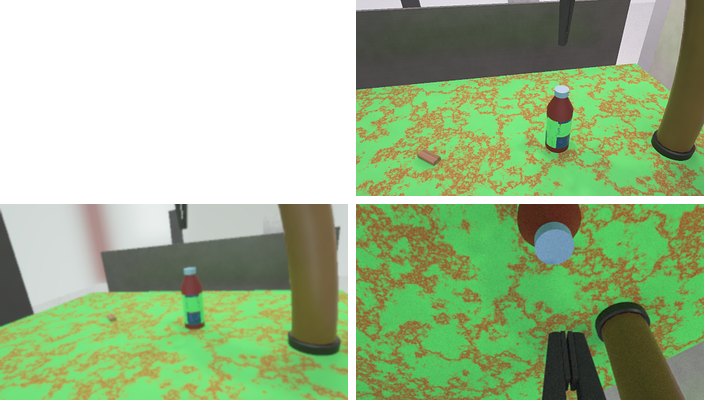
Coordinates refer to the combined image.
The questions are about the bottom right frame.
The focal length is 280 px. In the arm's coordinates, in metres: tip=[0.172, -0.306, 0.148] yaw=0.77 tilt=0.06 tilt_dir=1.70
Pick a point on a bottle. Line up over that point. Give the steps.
Bottle: at (549, 229)
Going straight down, the gripper lands at: (548, 242)
Error right in the picture ≈ 0.001 m
Error up in the picture ≈ 0.010 m
Picture right, in the arm's axes = (cos(yaw), sin(yaw)) = (cos(0.77), sin(0.77)) = (0.718, 0.696)
Picture up, in the arm's axes = (-sin(yaw), cos(yaw)) = (-0.696, 0.718)
Move = error right × picture right + error up × picture up = 0.001 × (0.718, 0.696) + 0.010 × (-0.696, 0.718) = (-0.006, 0.008) m
Target = tip + move = (0.172, -0.306) + (-0.006, 0.008) = (0.166, -0.298) m
Distance to move = √((-0.006)² + 0.008²) = 0.010 m
Lined up to begin with (within 0.02 m)? 0.010 < 0.02, so yes
